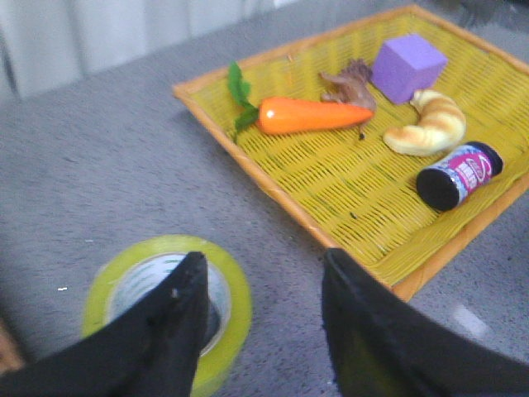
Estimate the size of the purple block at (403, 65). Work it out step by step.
Physical size ≈ 8.0 cm
Edge pixels: (381, 47), (428, 87)
Size in the image = √((428 − 381)² + (87 − 47)²) = 62 px
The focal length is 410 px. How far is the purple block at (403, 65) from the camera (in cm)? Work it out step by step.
Depth = focal length × physical size ÷ size in the image = 410 × 8.0 ÷ 62 = 52.9 cm
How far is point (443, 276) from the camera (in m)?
0.384
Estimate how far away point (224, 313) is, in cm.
27.5
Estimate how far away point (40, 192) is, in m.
0.373
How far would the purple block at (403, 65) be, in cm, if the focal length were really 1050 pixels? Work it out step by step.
Depth = focal length × physical size ÷ size in the image = 1050 × 8.0 ÷ 62 = 135.5 cm
